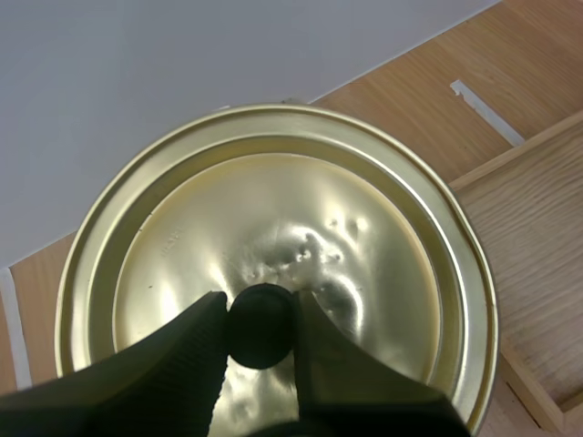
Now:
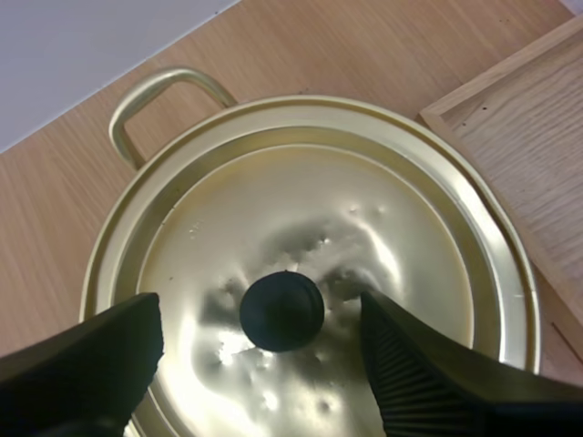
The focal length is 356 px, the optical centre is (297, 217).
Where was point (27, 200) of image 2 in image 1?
hidden
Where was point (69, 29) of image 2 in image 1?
[143, 140]
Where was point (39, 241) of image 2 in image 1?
hidden
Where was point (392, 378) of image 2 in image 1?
on the gripper
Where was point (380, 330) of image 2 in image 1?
on the gripper
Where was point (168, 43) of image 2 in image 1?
hidden
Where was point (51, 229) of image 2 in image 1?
hidden
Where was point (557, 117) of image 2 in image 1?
[502, 220]
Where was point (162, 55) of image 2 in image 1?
hidden
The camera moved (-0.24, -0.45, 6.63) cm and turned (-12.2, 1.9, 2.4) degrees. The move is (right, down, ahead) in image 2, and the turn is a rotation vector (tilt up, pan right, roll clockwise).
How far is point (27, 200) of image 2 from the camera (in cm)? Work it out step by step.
Same point in image 1: hidden, so can't triangulate
Depth ≈ 24.2 cm
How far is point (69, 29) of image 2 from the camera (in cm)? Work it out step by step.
Same point in image 1: (143, 140)
Lens distortion: small
With the camera's turn undone = (143, 140) rotated by (12.2, -1.9, -2.4) degrees = (112, 61)
Shift in x = 112 - 69 = 43 px
Pixels from centre = 112 - 297 = -185 px
Depth = (focal length × move right - pixels from centre × move ahead) / shift = (356 × (-0.24) - (-185) × 6.63) / 43 = (-85.44 - (-1226.55)) / 43 = 1141.11 / 43 = 26.5 cm
